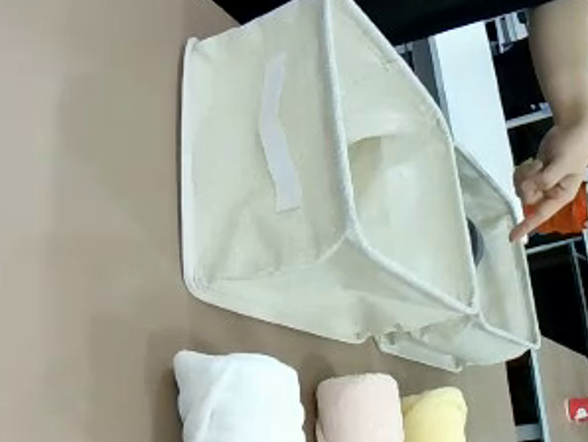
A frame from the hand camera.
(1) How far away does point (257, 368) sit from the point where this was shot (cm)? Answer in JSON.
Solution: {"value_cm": 43.0}
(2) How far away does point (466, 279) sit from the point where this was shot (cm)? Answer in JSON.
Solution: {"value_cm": 67.8}
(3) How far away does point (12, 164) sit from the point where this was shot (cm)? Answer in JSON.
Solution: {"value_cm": 38.4}
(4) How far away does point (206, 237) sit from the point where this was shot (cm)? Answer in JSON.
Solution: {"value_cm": 50.5}
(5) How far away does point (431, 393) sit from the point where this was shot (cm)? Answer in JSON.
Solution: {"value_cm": 70.7}
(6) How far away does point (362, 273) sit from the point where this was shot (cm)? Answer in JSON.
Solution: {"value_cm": 49.6}
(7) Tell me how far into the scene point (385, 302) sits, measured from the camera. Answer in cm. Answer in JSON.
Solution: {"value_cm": 58.8}
